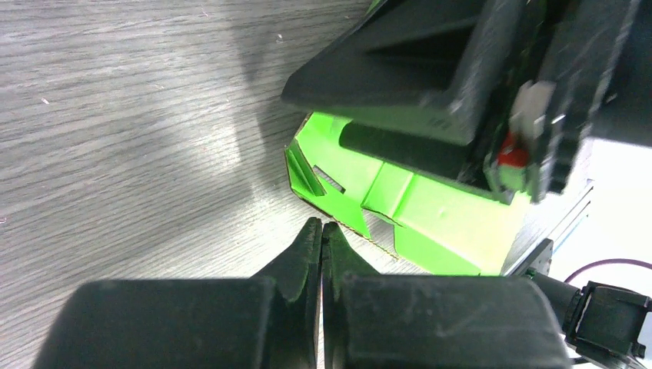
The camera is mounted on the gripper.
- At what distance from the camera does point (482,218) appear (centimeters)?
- 18.6 centimeters
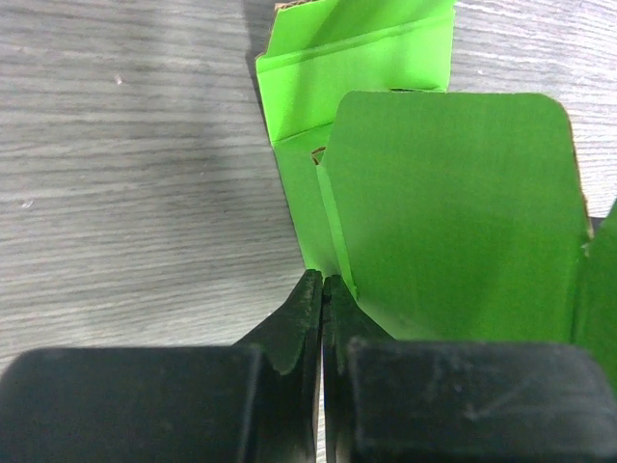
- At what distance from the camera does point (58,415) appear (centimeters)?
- 3.1 centimeters
